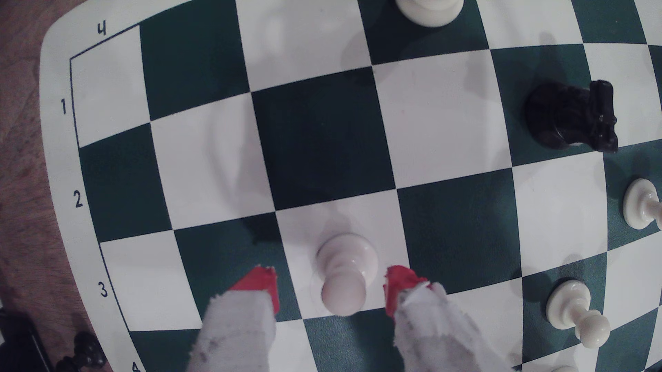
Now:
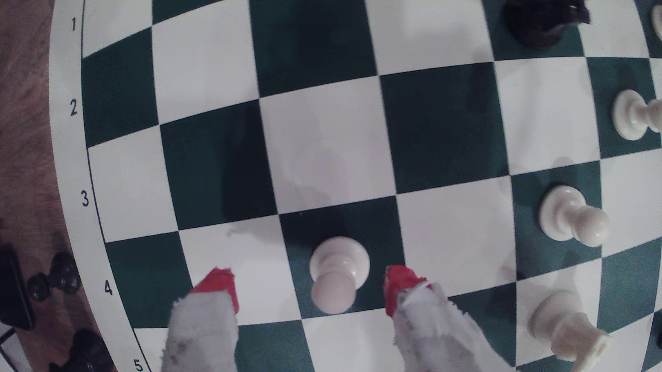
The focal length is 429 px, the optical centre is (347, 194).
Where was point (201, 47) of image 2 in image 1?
[206, 151]
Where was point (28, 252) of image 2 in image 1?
[47, 325]
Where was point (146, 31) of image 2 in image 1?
[144, 126]
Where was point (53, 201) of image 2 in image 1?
[69, 285]
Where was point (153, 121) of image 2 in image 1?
[164, 224]
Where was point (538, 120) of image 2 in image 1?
[547, 220]
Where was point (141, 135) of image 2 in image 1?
[154, 237]
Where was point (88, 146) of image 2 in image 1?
[98, 240]
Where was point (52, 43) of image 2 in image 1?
[43, 123]
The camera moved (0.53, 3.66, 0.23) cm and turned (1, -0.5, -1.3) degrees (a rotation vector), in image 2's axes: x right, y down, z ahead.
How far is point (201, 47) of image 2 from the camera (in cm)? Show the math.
Match in image 1: (206, 151)
Lens distortion: too large to triangulate
Estimated depth: about 12.6 cm
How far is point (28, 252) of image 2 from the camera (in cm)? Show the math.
Match in image 1: (47, 325)
Lens distortion: too large to triangulate
Estimated depth: about 14.6 cm
